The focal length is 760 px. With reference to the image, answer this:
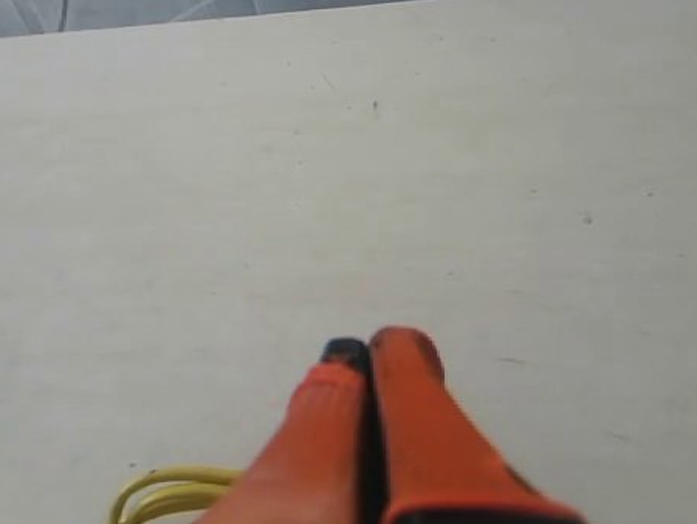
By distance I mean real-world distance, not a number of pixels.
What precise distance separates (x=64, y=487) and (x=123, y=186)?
215 millimetres

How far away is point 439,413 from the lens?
9.2cm

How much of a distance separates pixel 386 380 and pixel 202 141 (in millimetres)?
438

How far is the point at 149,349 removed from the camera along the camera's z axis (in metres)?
0.375

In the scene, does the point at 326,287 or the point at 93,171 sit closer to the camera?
the point at 326,287

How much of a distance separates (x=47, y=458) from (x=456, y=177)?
0.255 m

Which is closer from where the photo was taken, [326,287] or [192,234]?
[326,287]

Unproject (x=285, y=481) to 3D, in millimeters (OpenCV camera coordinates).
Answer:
(-6, 22, 80)

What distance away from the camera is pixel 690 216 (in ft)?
1.278

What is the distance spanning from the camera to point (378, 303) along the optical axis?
375 mm

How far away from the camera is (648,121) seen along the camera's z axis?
45.7 centimetres

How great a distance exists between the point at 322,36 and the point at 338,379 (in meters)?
0.552

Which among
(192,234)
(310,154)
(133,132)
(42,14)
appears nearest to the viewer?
(192,234)

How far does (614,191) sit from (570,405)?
14.7cm

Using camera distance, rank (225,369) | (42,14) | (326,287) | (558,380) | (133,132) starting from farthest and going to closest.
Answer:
(42,14) → (133,132) → (326,287) → (225,369) → (558,380)

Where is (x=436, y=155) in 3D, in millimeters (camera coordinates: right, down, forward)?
(54, -65, 462)

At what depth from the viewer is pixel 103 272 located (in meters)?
0.425

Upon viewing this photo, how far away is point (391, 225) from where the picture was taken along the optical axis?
0.418 meters

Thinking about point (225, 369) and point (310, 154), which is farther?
point (310, 154)

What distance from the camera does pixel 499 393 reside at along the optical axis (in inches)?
12.82

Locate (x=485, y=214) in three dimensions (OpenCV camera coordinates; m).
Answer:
(0.075, -0.026, 0.414)

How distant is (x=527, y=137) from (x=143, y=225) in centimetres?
23.8

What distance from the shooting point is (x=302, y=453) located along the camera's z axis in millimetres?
85
